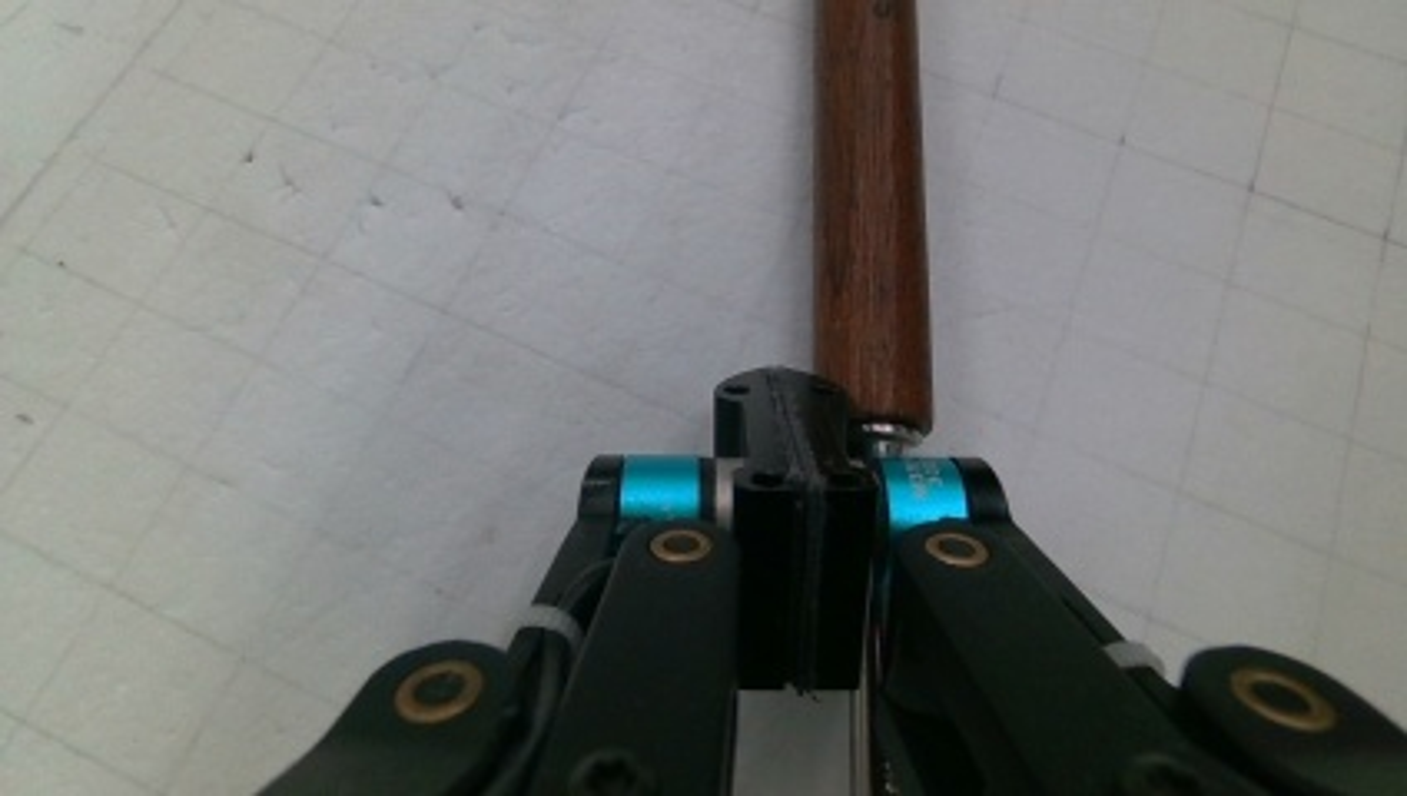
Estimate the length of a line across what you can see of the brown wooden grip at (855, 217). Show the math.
Real size ≈ 1.7 cm
Opposite edges: (817, 217), (924, 217)
Size in pixels = 924 − 817 = 107 px
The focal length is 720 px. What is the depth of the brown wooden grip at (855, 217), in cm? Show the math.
Distance = focal length × real size / size in pixels = 720 × 1.7 / 107 = 11.4 cm
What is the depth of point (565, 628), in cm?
6.6
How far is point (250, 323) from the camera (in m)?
0.12
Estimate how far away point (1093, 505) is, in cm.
11.1
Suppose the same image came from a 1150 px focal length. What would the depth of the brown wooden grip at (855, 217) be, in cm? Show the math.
Distance = focal length × real size / size in pixels = 1150 × 1.7 / 107 = 18.3 cm
